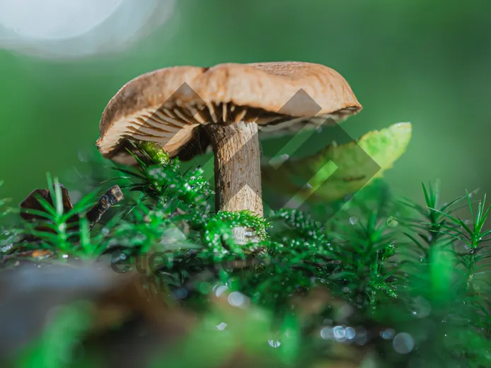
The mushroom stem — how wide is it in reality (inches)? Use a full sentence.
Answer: The real-world width of the mushroom stem is close to 0.3 inches.
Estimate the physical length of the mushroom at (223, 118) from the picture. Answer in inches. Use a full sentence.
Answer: The actual length of the mushroom at (223, 118) is close to 1.4 inches.
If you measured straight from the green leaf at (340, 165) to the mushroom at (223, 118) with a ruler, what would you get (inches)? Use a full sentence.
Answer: The real-world distance between the green leaf at (340, 165) and the mushroom at (223, 118) is approximately 0.8 inches.
